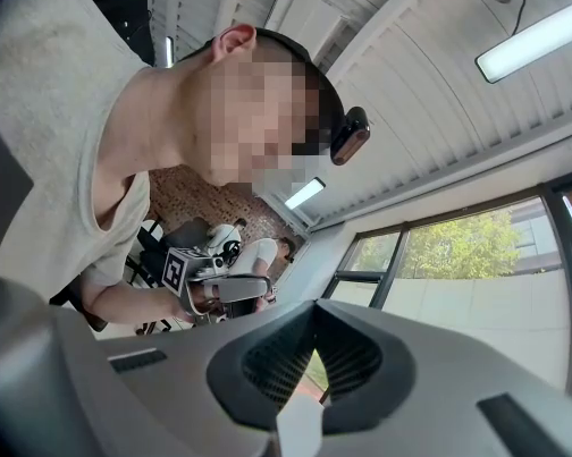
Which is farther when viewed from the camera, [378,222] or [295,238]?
[295,238]

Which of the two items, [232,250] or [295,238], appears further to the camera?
[295,238]

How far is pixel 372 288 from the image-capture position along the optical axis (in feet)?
6.32

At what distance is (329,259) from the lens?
2.82 m

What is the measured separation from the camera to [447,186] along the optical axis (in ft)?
4.56

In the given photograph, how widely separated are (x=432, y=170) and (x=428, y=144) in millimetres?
368

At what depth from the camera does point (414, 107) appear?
50.84 inches

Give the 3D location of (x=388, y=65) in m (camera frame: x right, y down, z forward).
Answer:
(1.028, -1.739, 1.148)

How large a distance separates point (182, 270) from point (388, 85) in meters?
2.33

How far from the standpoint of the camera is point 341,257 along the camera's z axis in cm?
289.1

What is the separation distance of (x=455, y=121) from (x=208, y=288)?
236.8 centimetres

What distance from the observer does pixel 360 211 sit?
2.73 m

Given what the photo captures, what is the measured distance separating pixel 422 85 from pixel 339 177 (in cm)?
190.6

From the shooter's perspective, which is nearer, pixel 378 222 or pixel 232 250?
pixel 232 250

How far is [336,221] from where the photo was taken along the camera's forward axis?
3375 millimetres

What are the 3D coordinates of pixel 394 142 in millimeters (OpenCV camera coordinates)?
(1363, -1104, 1757)

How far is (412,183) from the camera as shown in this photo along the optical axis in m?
1.89
